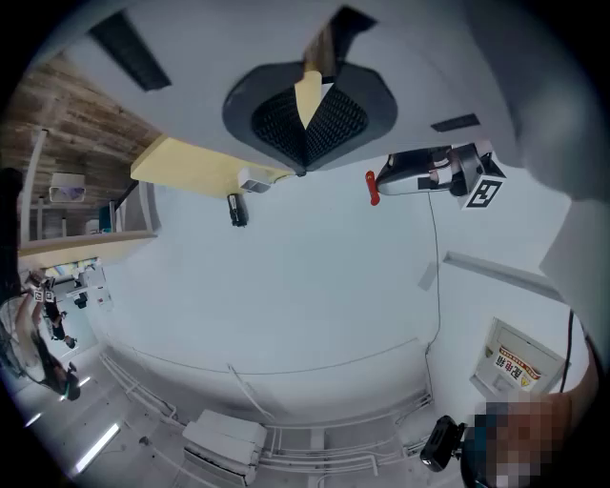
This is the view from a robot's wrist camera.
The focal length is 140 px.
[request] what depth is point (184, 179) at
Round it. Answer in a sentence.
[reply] The depth is 44 cm.
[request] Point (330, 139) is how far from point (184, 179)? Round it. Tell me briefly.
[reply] About 63 cm, straight-line.
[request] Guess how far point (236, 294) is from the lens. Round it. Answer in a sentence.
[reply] That's 91 cm.
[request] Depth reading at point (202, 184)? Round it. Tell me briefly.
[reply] 53 cm from the camera.
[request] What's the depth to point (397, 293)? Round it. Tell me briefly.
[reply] 83 cm from the camera.
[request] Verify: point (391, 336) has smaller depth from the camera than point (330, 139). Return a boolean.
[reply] false
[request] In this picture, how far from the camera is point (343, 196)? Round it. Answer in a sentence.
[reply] The depth is 78 cm.
